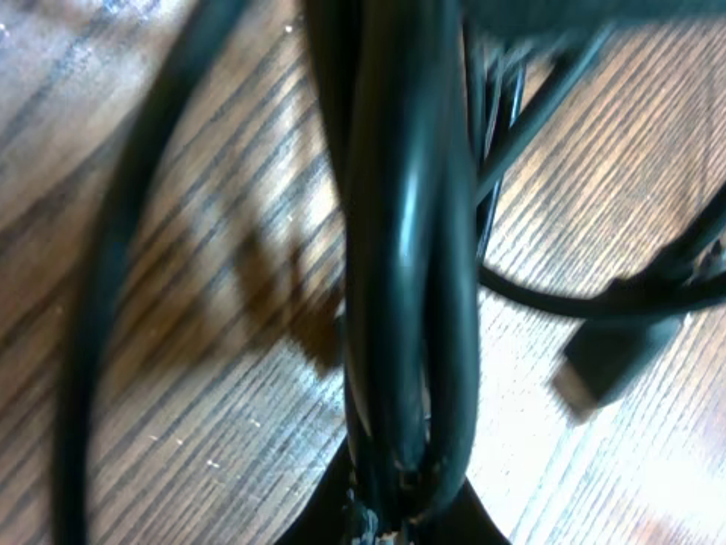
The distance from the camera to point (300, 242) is 0.112 meters.
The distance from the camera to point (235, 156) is 0.102 meters.
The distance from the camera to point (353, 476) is 0.072 meters.
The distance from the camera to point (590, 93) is 0.135 meters.
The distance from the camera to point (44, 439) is 0.101 meters.
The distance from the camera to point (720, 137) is 0.164 meters.
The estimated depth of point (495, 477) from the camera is 0.158 meters.
